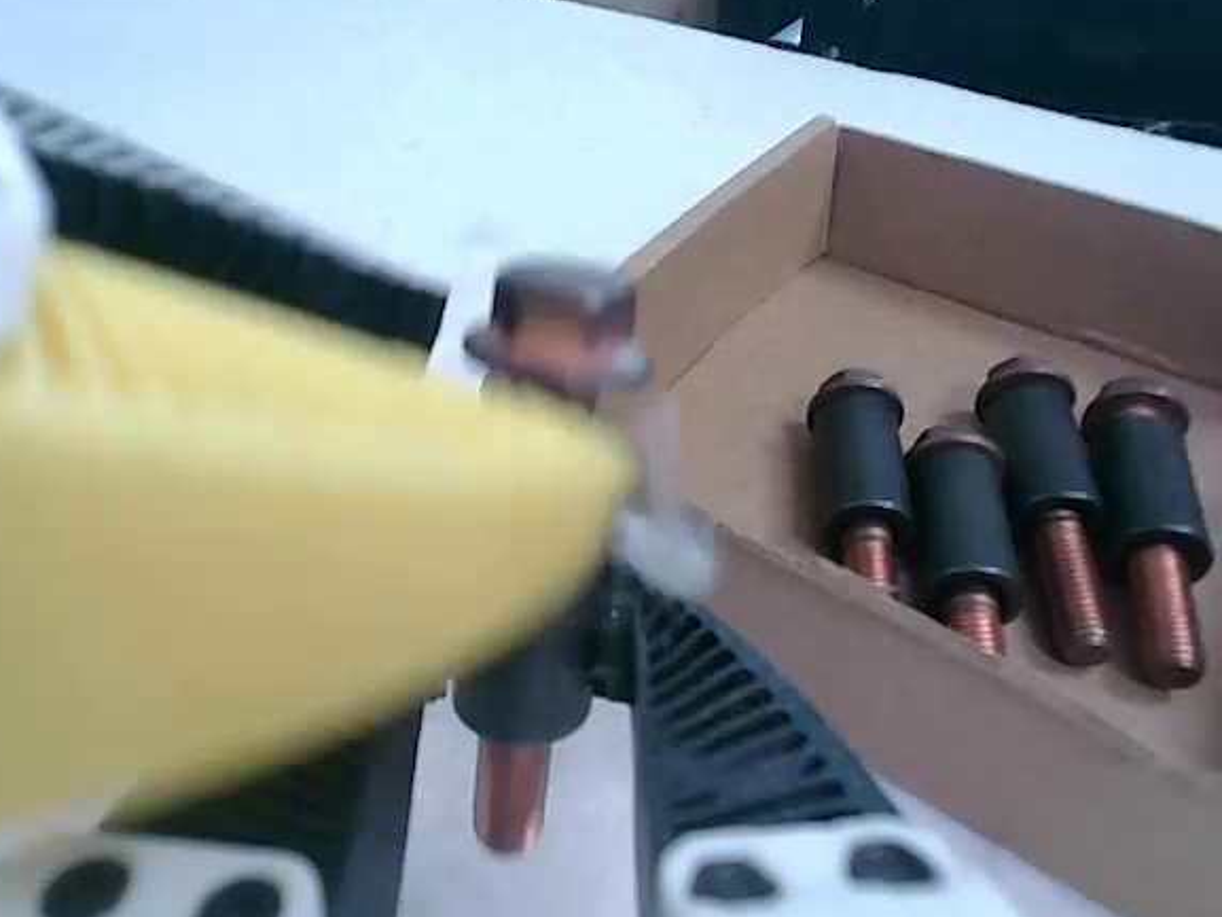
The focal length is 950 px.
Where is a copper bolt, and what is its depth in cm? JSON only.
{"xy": [1064, 553], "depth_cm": 19.8}
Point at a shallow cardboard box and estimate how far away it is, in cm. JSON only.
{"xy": [856, 250], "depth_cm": 28.9}
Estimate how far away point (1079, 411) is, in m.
0.24
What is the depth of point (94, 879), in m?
0.07
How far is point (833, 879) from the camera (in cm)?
7.5
